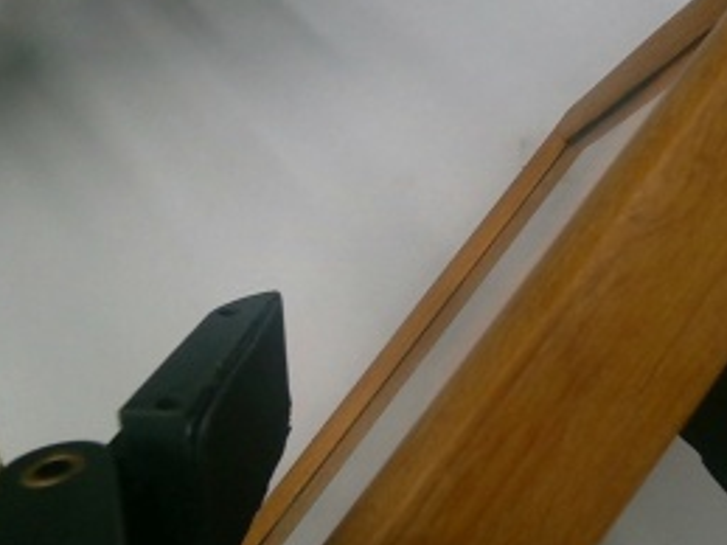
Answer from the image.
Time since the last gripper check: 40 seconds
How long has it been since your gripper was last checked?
It has been 40 seconds since my gripper was last checked.

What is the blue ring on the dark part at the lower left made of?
It's brass-coloured, not blue; material unclear.

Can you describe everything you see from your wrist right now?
A thick, smooth brown wooden bar runs diagonally across the right side, with a thinner strip of wood along a pale grey-white surface beside it. A dark, blocky part that looks like a gripper finger sticks up at the lower left. The pale surface fills most of the rest and has soft, blurry shadows towards the upper left.

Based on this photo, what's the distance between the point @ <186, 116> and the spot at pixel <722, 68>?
about 21.6 cm

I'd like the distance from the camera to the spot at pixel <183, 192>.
about 23.2 cm

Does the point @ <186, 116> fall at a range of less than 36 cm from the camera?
yes

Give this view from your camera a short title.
Wooden Bar by a Pale Surface

